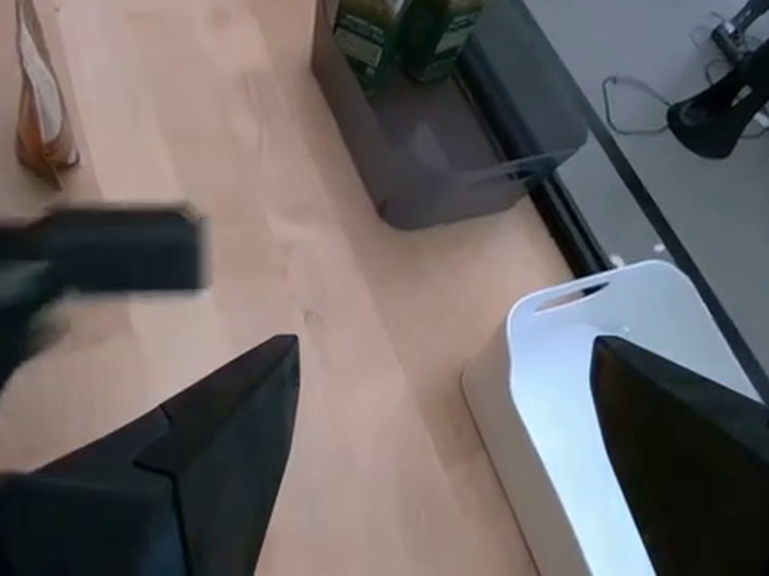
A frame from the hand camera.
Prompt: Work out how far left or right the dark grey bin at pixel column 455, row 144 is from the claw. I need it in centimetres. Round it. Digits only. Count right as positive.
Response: 4

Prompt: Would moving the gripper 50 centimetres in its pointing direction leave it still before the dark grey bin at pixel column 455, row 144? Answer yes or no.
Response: No.

